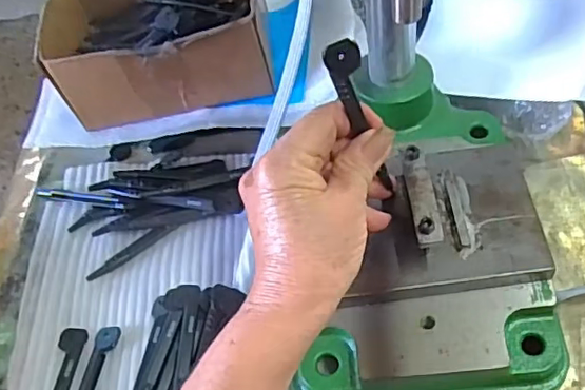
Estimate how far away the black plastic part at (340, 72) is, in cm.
30.7
